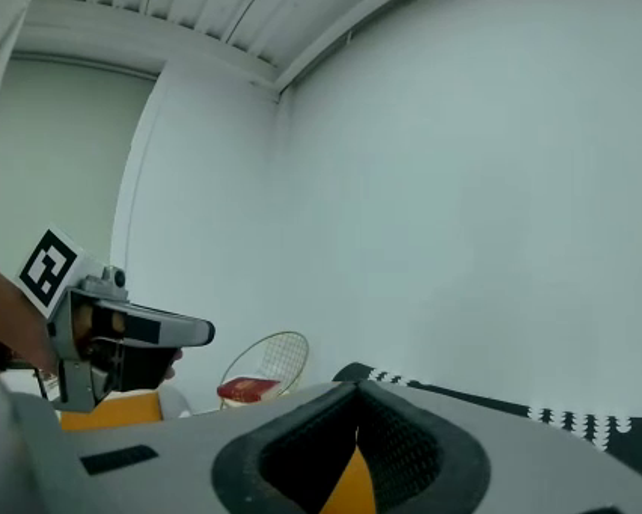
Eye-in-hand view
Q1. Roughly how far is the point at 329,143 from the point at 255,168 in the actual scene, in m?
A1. 0.72 metres

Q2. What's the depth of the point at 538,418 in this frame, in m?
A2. 0.37 metres

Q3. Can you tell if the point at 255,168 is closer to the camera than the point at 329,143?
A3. No

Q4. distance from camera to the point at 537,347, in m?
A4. 0.45 metres

